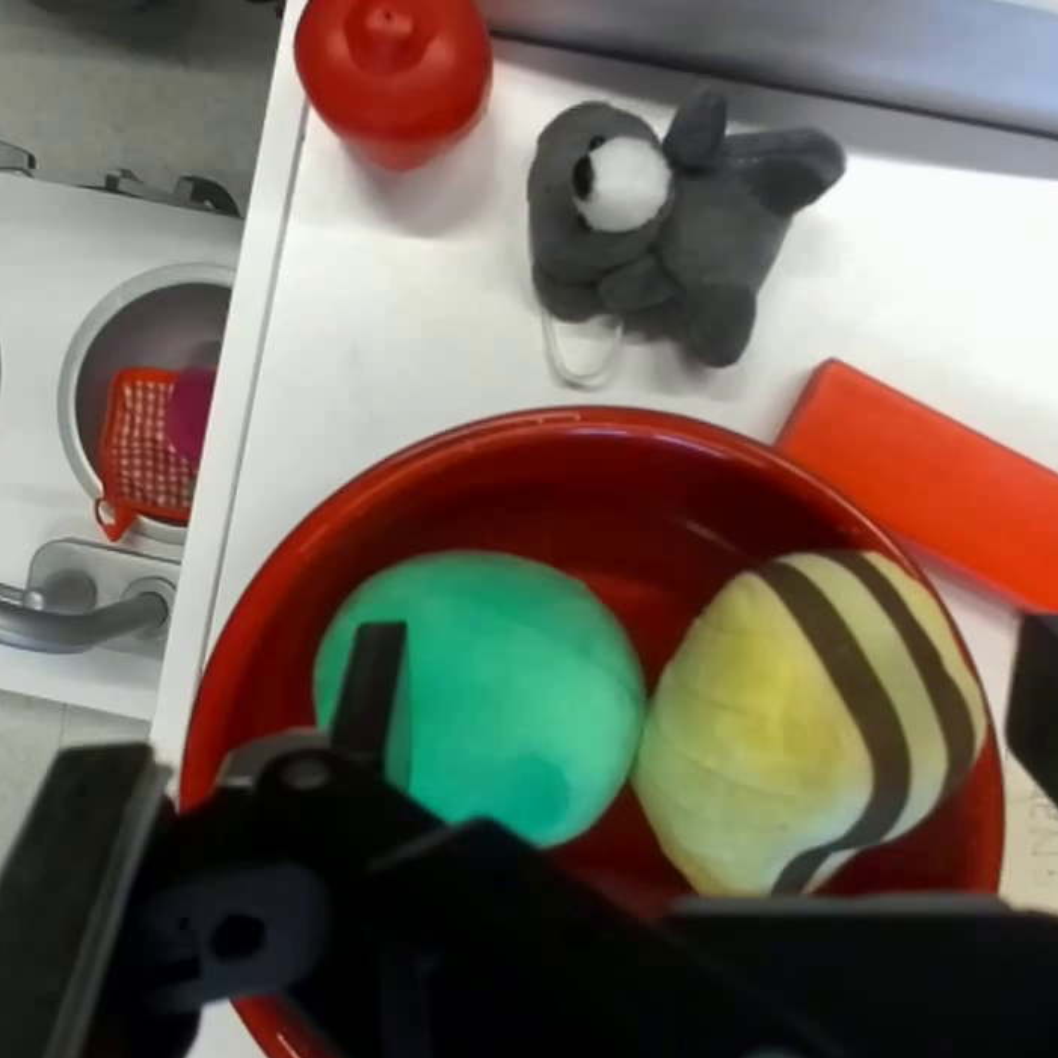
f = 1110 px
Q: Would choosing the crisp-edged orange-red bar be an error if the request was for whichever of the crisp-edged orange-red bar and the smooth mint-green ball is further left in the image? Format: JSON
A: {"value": "yes"}
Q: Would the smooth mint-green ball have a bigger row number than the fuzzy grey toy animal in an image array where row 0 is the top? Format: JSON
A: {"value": "yes"}
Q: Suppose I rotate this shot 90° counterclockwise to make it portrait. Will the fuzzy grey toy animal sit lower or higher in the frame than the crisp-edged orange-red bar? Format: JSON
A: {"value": "lower"}
